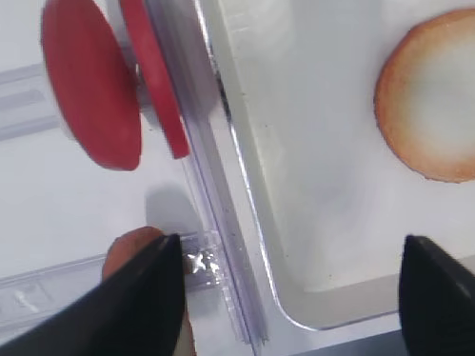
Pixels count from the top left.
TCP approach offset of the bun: 14.6 cm
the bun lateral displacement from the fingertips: 9.5 cm to the right
